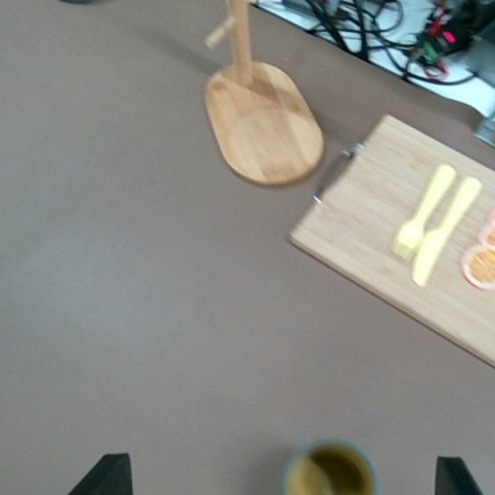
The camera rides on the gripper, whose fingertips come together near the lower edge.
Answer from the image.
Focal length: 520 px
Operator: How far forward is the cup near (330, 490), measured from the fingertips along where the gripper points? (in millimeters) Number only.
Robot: 347
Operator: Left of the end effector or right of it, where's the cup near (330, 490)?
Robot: right
